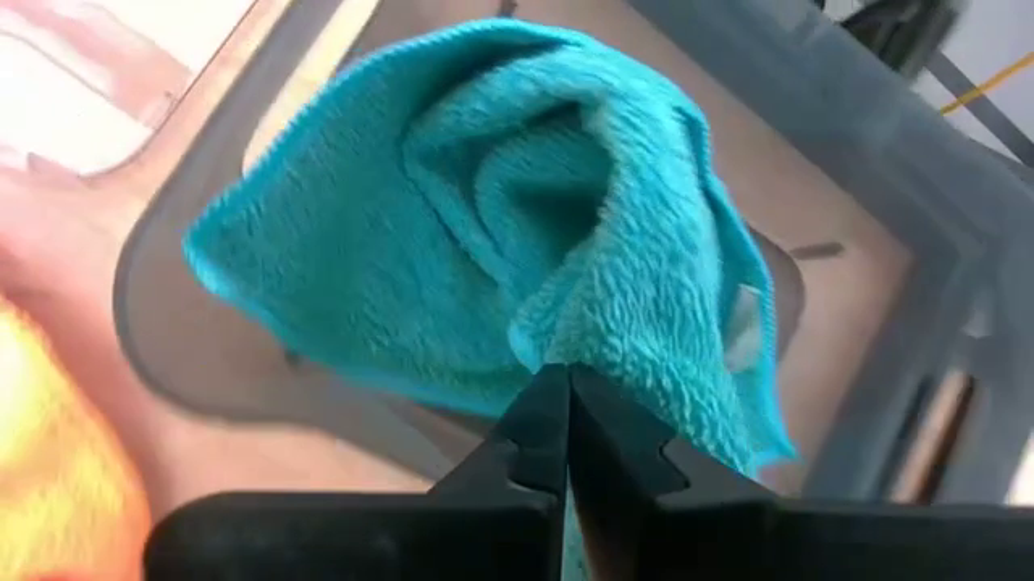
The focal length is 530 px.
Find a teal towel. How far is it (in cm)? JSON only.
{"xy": [479, 228], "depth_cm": 13.9}
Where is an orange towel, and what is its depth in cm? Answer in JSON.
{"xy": [73, 501], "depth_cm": 13.3}
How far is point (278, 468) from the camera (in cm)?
16.2
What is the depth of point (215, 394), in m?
0.158
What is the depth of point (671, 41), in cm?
20.0
